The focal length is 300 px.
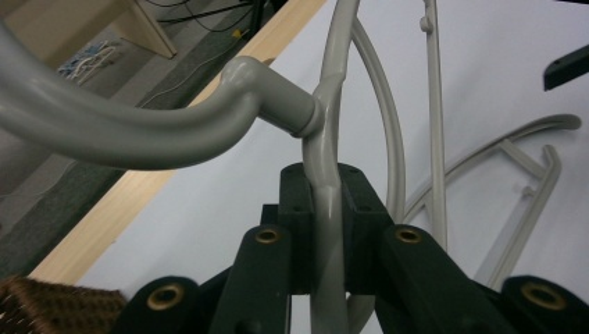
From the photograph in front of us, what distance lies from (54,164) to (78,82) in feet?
1.74

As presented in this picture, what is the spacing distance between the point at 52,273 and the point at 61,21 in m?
1.22

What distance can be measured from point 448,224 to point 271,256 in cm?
28.9

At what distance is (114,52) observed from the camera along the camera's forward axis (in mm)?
1786

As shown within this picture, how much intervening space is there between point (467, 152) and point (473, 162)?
13 mm

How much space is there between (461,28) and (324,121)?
0.43 meters

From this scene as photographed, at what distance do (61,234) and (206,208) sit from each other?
1.26m

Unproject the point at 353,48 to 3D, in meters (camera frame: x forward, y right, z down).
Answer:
(0.451, 0.089, -0.178)

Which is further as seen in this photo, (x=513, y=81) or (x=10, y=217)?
(x=10, y=217)

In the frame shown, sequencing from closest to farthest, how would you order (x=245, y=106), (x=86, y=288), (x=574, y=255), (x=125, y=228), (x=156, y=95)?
(x=245, y=106), (x=574, y=255), (x=86, y=288), (x=125, y=228), (x=156, y=95)

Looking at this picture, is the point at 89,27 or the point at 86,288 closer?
the point at 86,288

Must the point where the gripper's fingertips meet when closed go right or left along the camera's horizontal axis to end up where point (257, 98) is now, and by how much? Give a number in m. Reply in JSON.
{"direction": "left", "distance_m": 0.019}

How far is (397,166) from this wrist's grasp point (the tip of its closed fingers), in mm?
84

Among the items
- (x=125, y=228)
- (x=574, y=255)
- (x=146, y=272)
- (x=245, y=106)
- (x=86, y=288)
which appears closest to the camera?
(x=245, y=106)

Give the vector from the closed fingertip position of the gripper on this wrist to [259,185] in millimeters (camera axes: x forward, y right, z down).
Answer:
(264, -54, 16)

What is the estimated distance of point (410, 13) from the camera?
1.497 ft

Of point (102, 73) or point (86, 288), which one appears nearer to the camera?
point (86, 288)

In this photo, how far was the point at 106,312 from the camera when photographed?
29.0cm

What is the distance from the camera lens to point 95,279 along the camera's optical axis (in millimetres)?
366

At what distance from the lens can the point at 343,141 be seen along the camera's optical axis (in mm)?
379

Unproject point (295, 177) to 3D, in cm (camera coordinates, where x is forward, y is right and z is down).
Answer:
(10.0, 0.0, 0.3)

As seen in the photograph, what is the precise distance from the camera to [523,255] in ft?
0.91

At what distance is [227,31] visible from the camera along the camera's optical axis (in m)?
1.64

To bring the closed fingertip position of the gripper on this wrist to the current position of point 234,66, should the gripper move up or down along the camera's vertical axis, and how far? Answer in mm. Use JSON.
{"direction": "up", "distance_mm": 33}

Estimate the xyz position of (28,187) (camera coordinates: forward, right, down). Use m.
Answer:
(1.438, -1.280, 0.097)

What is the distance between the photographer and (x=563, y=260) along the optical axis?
0.27 metres

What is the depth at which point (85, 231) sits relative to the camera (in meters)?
0.43
